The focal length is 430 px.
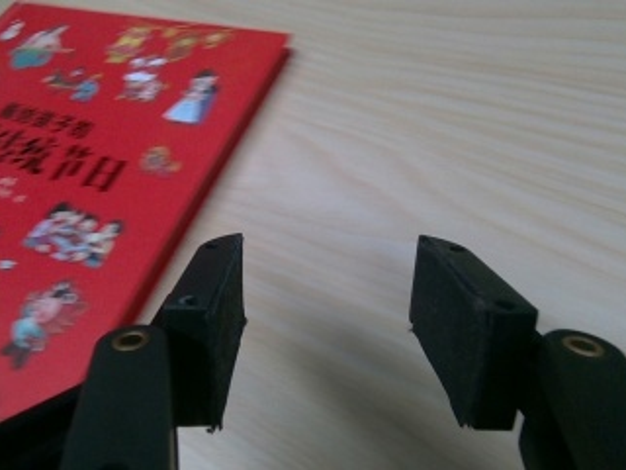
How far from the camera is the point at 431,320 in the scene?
3.49 inches

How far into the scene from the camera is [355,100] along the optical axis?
0.175 meters

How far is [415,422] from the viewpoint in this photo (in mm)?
116

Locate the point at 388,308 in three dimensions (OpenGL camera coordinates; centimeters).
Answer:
(2.3, -2.3, -13.2)

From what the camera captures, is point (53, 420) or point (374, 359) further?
point (374, 359)

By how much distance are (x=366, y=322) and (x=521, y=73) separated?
118 mm

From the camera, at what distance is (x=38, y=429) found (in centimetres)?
5.8

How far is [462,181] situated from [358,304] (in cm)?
5.8

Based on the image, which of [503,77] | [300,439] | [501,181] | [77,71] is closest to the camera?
[300,439]

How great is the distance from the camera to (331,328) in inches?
5.18

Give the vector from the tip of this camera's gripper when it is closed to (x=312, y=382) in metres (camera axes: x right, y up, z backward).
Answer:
(-0.002, -0.037, -0.012)

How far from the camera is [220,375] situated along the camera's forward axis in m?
0.074

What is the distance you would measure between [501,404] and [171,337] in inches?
2.19

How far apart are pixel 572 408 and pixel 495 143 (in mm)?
120

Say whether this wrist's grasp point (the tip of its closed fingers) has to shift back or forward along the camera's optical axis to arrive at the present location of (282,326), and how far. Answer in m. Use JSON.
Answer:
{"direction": "forward", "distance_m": 0.021}

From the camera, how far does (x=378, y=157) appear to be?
160 millimetres

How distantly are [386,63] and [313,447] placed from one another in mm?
151

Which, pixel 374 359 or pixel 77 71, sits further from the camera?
pixel 77 71

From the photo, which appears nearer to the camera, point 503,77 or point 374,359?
point 374,359

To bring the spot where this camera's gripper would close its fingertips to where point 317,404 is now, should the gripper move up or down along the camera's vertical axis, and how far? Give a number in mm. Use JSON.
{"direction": "down", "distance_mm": 42}

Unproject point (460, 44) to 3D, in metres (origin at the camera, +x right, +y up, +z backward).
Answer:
(0.062, 0.081, -0.183)

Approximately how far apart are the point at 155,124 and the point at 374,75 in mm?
93

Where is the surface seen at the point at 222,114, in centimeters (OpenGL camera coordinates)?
(-3.6, 4.8, -16.6)

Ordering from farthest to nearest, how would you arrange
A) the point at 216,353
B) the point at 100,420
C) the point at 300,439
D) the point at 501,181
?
the point at 501,181 → the point at 300,439 → the point at 216,353 → the point at 100,420

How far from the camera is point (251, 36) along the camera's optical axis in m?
0.187

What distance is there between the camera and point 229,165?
168 millimetres

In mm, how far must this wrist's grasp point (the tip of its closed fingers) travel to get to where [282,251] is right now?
36
